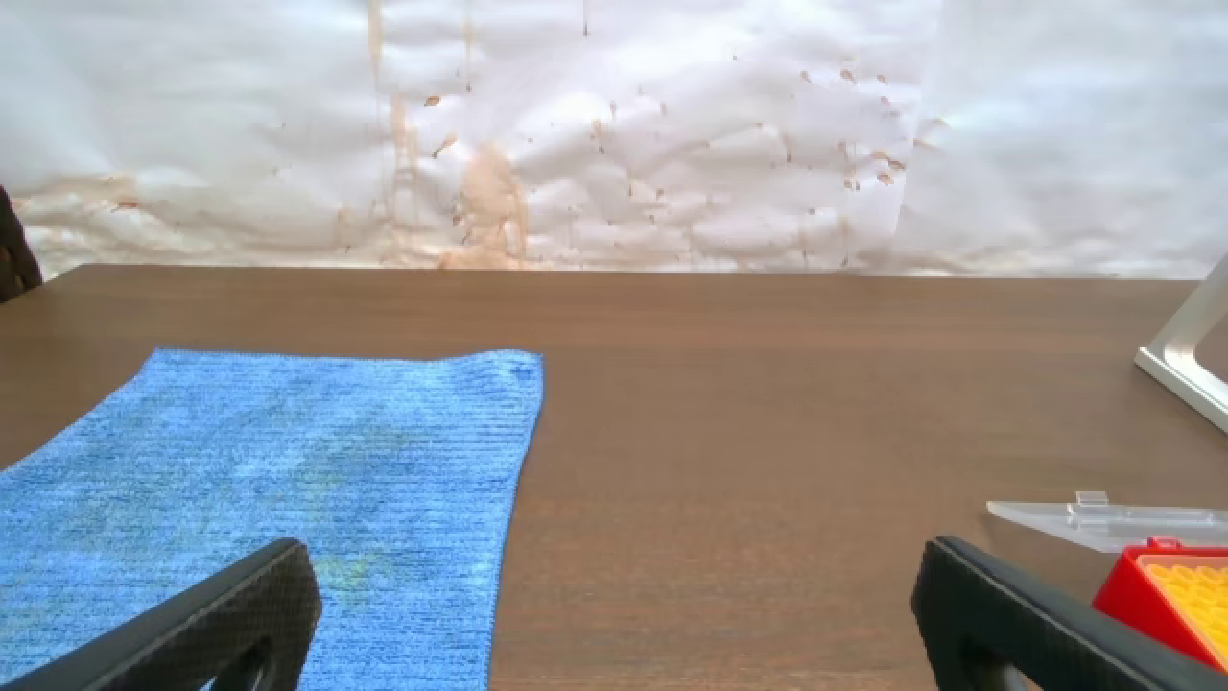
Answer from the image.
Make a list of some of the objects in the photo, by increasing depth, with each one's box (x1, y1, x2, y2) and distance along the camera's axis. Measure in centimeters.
1. red and yellow box: [1094, 537, 1228, 672]; 24.0 cm
2. blue cloth: [0, 351, 543, 689]; 35.8 cm

